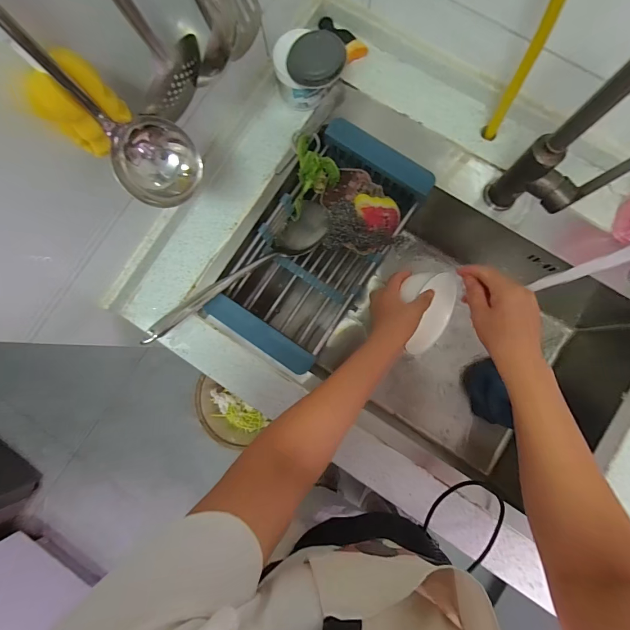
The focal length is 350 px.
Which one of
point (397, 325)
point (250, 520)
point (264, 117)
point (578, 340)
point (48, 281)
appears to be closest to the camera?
point (250, 520)

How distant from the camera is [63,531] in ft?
4.307

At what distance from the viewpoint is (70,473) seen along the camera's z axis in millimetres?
1309

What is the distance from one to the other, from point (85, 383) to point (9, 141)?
1.072 meters

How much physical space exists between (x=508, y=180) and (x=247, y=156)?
39.3 centimetres

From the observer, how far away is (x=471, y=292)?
1.363 ft

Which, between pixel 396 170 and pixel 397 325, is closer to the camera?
pixel 397 325

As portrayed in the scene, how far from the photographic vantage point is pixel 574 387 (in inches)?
24.32

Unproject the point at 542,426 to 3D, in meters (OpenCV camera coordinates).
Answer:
(0.226, 0.111, 0.344)

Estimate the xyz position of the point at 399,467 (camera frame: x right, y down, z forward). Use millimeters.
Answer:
(122, 222, 502)

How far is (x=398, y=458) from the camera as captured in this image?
506 millimetres

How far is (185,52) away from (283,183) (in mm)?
240

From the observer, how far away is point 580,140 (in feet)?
1.746

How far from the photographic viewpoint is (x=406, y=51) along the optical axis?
549 millimetres

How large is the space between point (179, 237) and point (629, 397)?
707 millimetres

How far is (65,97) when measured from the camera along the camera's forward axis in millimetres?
272

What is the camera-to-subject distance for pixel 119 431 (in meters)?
1.385

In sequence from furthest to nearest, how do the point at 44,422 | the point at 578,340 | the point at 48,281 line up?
the point at 44,422 > the point at 578,340 > the point at 48,281

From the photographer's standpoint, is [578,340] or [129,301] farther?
[578,340]

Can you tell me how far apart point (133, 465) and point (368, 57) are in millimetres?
1606

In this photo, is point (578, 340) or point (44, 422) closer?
point (578, 340)

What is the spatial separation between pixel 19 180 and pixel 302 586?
0.581 meters

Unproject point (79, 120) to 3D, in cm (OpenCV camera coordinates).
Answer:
(-20.0, -16.5, 29.3)
